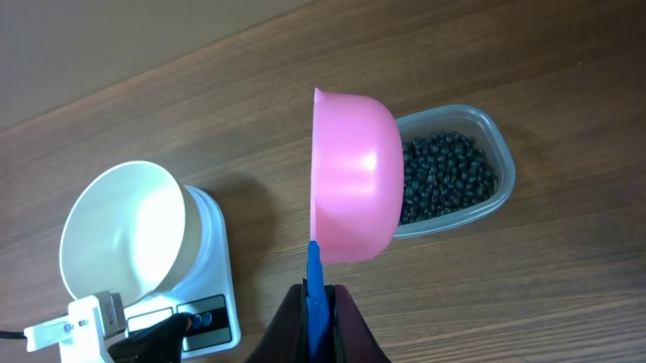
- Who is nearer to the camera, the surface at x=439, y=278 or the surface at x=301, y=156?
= surface at x=439, y=278
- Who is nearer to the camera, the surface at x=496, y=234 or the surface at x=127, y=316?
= surface at x=496, y=234
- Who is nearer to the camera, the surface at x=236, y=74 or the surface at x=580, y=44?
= surface at x=580, y=44
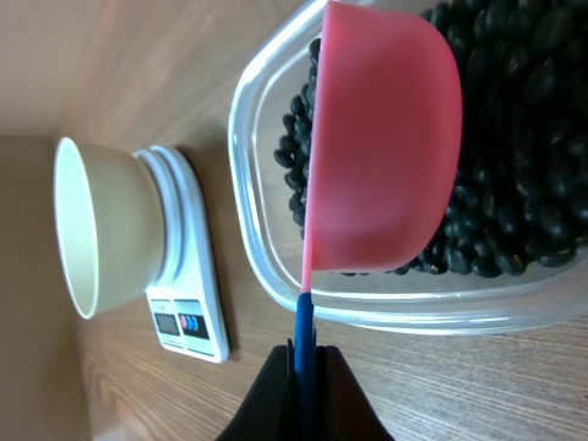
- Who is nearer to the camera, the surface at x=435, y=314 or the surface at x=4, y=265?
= surface at x=435, y=314
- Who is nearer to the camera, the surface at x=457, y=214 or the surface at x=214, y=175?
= surface at x=457, y=214
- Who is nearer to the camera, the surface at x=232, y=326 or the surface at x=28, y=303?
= surface at x=232, y=326
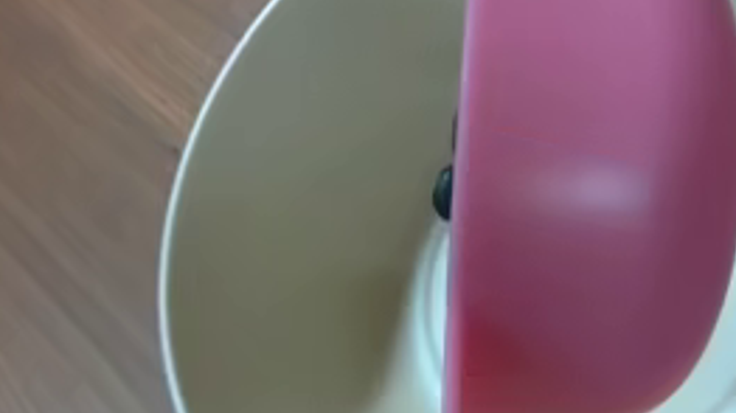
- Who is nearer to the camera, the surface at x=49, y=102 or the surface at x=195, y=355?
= surface at x=195, y=355
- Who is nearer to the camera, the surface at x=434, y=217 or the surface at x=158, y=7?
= surface at x=434, y=217
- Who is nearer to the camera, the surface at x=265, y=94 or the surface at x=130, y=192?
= surface at x=265, y=94
